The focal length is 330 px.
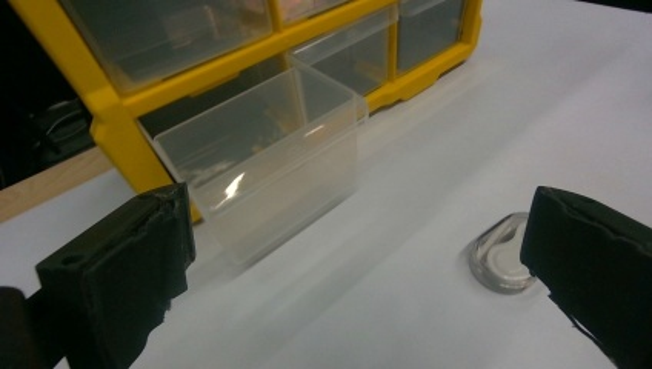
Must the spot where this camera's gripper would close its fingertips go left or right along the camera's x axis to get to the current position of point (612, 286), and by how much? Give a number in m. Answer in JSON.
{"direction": "right", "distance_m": 0.047}

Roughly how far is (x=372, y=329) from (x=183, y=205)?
0.172m

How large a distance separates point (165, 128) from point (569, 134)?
351mm

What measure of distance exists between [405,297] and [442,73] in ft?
0.908

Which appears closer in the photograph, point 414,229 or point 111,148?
point 111,148

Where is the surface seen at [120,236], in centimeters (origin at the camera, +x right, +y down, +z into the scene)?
(-3.9, 1.0, 6.3)

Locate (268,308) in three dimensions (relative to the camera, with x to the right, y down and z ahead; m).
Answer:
(-0.040, 0.086, 0.232)

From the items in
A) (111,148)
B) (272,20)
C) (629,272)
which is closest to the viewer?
(629,272)

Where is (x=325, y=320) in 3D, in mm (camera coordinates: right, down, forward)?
(-1, 90, 222)

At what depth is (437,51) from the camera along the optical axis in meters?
0.383

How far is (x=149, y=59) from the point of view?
20.5cm

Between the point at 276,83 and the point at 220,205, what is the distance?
0.362 feet

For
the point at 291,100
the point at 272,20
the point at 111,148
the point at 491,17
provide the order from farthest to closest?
1. the point at 491,17
2. the point at 291,100
3. the point at 272,20
4. the point at 111,148

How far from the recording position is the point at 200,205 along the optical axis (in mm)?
172

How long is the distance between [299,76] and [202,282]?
0.172 m

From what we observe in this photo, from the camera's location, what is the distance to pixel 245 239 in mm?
218

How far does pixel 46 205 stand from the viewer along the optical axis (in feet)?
1.081

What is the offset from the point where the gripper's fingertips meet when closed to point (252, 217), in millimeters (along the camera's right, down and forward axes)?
(-56, 13, 100)

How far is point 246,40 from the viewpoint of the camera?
237 millimetres

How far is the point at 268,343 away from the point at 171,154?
0.459 ft

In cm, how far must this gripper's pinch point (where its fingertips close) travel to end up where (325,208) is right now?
17.4

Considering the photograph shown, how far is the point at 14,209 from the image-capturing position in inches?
13.96

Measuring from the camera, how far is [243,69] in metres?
0.249

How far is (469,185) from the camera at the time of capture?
284 mm

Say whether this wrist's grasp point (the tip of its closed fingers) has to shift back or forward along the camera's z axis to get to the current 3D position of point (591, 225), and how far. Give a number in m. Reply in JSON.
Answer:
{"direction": "back", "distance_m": 0.045}

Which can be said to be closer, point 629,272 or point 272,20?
point 629,272
